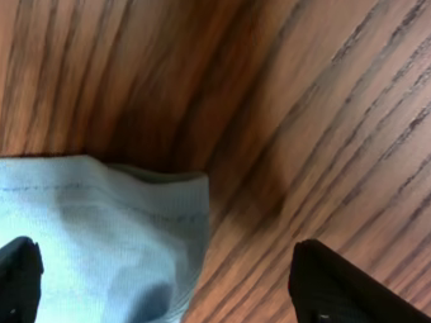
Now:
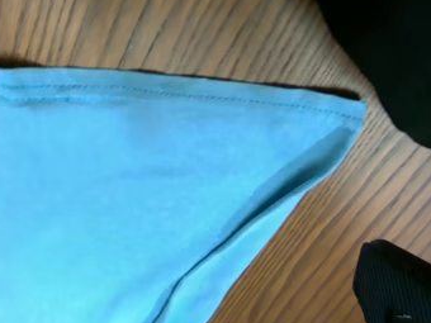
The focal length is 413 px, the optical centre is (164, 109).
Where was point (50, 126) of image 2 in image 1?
[69, 270]
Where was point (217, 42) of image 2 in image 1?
[405, 145]
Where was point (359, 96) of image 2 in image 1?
out of view
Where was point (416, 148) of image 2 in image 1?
out of view
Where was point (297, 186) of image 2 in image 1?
out of view
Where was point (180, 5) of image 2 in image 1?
[333, 73]
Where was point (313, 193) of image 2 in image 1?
out of view
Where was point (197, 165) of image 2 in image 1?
out of view
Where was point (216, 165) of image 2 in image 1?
out of view
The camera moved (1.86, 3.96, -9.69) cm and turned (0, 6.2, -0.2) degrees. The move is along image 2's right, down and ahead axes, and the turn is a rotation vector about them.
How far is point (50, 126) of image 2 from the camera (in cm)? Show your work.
In image 1: (69, 270)
Lens distortion: small
With the camera's turn undone = (69, 270) rotated by (0, -6.2, 0.2) degrees = (20, 275)
Disparity in y = 275 - 126 = 149 px
Pixels from centre = 275 - 109 = 166 px
Depth = (focal length * move down - pixels from centre * move ahead) / disparity = (413 * 3.96 - 166 * (-9.69)) / 149 = (1635.48 - (-1608.54)) / 149 = 3244.02 / 149 = 21.8 cm
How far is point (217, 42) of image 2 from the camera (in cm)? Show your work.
In image 1: (405, 145)
Lens distortion: small
With the camera's turn undone = (405, 145) rotated by (0, -6.2, 0.2) degrees = (348, 144)
Disparity in x = 348 - 217 = 131 px
Pixels from centre = 348 - 164 = 184 px
Depth = (focal length * move right - pixels from centre * move ahead) / disparity = (413 * 1.86 - 184 * (-9.69)) / 131 = (768.18 - (-1782.96)) / 131 = 2551.14 / 131 = 19.5 cm
